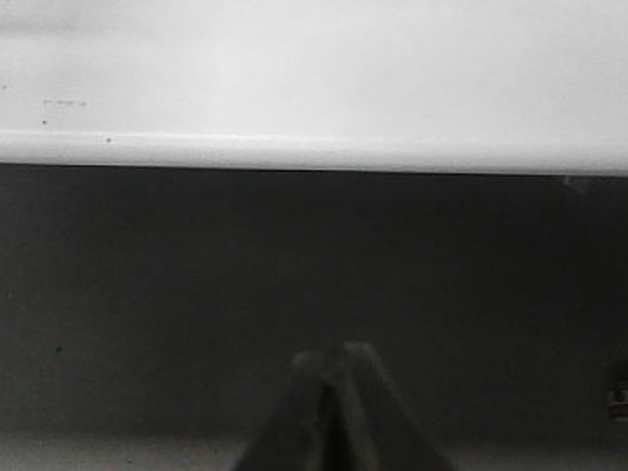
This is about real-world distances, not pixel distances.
[request] The spot at pixel (161,33) from the spot at pixel (103,67), distance?
[reply] 33 mm
[request] Which of these is closer to the viewer: the spot at pixel (432,251) or the spot at pixel (319,97)?
[reply] The spot at pixel (319,97)
[request] What is the distance between the camera and the spot at pixel (275,257)?
[reply] 1168 mm
[request] Is the spot at pixel (105,435) nearer the camera than the spot at pixel (103,67), or is it the reverse?
[reply] The spot at pixel (103,67)
[request] Verify: the spot at pixel (561,457) has smaller depth from the camera than the spot at pixel (161,33). Write 1 for yes and 0 for no.
[reply] 0
[request] Straight-line distance, the spot at pixel (105,435) to the spot at pixel (275,257)?
[reply] 330 mm
[request] Find the real distance, not the image one, between the spot at pixel (561,457) and the spot at pixel (319,97).
[reply] 838 mm
